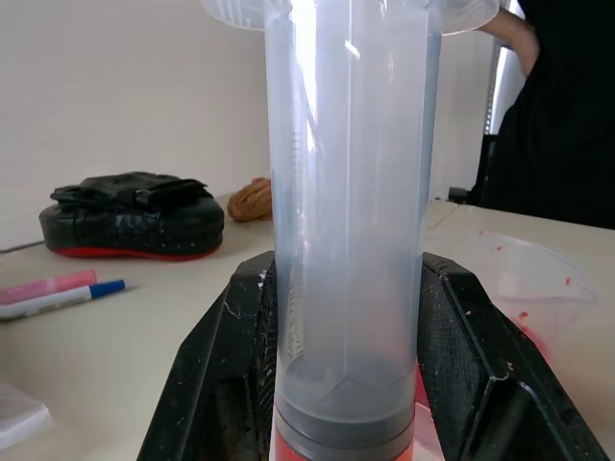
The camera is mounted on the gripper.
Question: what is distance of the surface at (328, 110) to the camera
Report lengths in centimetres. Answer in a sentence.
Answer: Along the camera's viewing axis, the surface at (328, 110) is 7.4 cm out.

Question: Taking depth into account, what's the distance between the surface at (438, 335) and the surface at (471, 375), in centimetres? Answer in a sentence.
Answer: The Euclidean distance from the surface at (438, 335) to the surface at (471, 375) measures 1.4 cm.

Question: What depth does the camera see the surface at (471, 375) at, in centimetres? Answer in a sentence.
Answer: The z-distance from the camera to the surface at (471, 375) is 6.1 cm.

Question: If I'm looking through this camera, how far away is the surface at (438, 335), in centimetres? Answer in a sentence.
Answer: Relative to the camera, the surface at (438, 335) sits at a depth of 7.6 cm.

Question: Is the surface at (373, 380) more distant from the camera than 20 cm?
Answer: No

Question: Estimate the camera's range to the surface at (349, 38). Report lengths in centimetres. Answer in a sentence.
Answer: The surface at (349, 38) is at a depth of 7.0 cm.

